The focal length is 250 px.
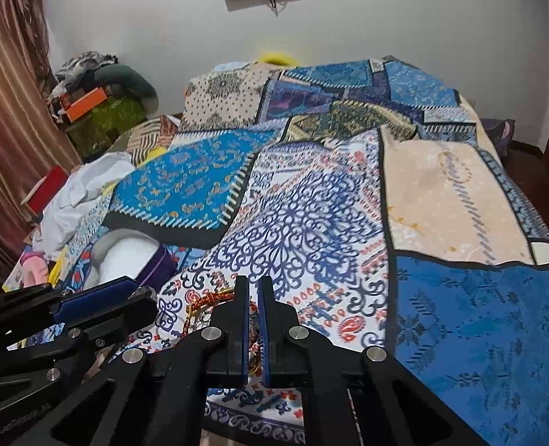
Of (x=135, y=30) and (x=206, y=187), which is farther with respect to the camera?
(x=135, y=30)

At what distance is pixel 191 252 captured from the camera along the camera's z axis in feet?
0.81

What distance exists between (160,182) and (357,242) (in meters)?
0.28

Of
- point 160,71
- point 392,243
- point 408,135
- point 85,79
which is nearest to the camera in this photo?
point 392,243

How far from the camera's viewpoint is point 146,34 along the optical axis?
1.11m

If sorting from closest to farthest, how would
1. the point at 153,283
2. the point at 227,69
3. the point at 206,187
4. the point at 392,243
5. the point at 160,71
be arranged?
the point at 392,243 < the point at 153,283 < the point at 206,187 < the point at 227,69 < the point at 160,71

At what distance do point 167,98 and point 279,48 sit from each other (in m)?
0.86

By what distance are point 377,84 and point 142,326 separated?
720mm

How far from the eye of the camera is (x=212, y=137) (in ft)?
1.37

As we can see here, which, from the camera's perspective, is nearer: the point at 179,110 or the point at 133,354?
the point at 133,354

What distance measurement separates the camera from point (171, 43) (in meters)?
1.17

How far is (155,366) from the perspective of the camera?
0.06 meters

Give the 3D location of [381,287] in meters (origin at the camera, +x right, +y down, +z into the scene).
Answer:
(0.068, 0.040, 0.145)

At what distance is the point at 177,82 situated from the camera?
139.2 cm

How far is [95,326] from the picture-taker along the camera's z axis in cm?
9.0

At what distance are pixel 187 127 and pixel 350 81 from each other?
476mm

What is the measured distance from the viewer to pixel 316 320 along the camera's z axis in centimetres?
14.1

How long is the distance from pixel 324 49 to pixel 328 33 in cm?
10.7

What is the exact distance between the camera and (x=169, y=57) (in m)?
1.25

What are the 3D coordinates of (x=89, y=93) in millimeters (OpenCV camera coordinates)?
(-1096, -798, 1045)

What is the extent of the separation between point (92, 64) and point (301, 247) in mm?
1822

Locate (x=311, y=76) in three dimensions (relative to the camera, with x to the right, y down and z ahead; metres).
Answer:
(0.117, -0.421, 0.627)

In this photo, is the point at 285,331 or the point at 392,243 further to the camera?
the point at 392,243
